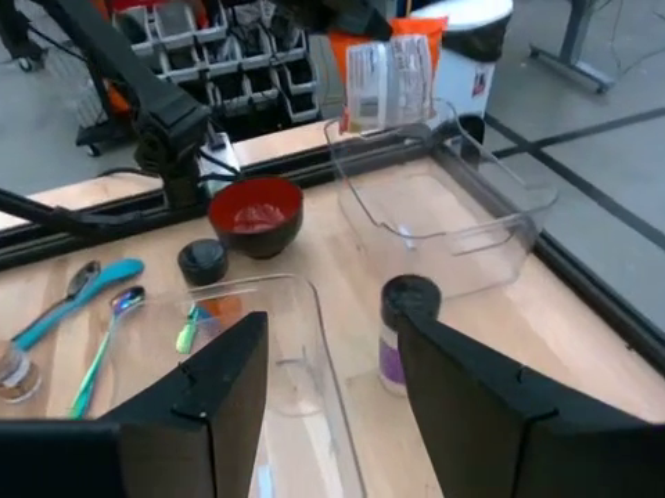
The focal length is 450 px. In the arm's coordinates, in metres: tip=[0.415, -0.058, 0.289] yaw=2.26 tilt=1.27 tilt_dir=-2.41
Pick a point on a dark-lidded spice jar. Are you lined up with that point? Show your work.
Dark-lidded spice jar: at (409, 296)
Spot straight below the gripper: below the picture
Gap right in the picture ≈ 0.056 m
Gap up in the picture ≈ 0.167 m
Picture right, in the arm's axes = (cos(yaw), sin(yaw)) = (cos(2.26), sin(2.26)) = (-0.636, 0.772)
Picture up, in the arm's axes = (-sin(yaw), cos(yaw)) = (-0.772, -0.636)
Move = gap right * picture right + gap up * picture up = 0.056 * (-0.636, 0.772) + 0.167 * (-0.772, -0.636) = (-0.165, -0.063) m
New position = tip + move = (0.415, -0.058) + (-0.165, -0.063) = (0.250, -0.121) m
Length of the move = sqrt((-0.165)^2 + (-0.063)^2) = 0.177 m
Lined up (within 0.02 m)? 0.177 >= 0.02, so no
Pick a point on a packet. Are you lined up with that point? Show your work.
Packet: at (389, 69)
Spot straight below the gripper: below the picture
Gap right in the picture ≈ 0.080 m
Gap up in the picture ≈ 0.372 m
Picture right, in the arm's axes = (cos(yaw), sin(yaw)) = (cos(2.26), sin(2.26)) = (-0.636, 0.772)
Picture up, in the arm's axes = (-sin(yaw), cos(yaw)) = (-0.772, -0.636)
Move = gap right * picture right + gap up * picture up = 0.080 * (-0.636, 0.772) + 0.372 * (-0.772, -0.636) = (-0.338, -0.175) m
New position = tip + move = (0.415, -0.058) + (-0.338, -0.175) = (0.077, -0.233) m
Length of the move = sqrt((-0.338)^2 + (-0.175)^2) = 0.381 m
Lined up (within 0.02 m)? 0.381 >= 0.02, so no
